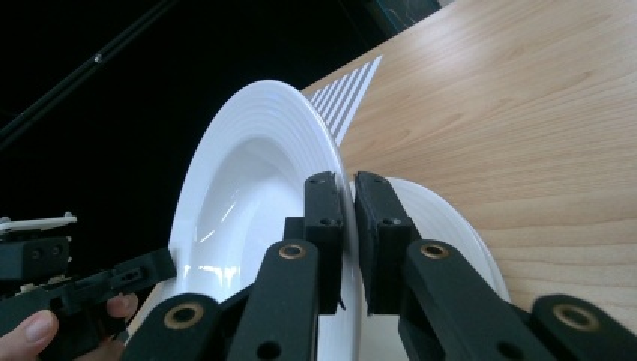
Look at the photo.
> Please identify which of the surface at [389, 202] and the surface at [588, 152] is nearest the camera. Answer in a sentence.
That's the surface at [389, 202].
> How far does the camera sit from the surface at [184, 211]? Tell me briefly.
248 mm or so.
> Is the surface at [603, 173] in front of the surface at [421, 336], as seen from the camera? Yes or no?
no
> what is distance of the surface at [394, 29] to the camera
Tell me briefly.
Roughly 1478 mm from the viewpoint.
> How far is the surface at [532, 166] from me, looking through this camera? Tell me briefly.
Estimated at 194 mm.
> I want to know how far the surface at [184, 211] is from the surface at [421, 336]. Answer in a sentence.
That's roughly 218 mm.
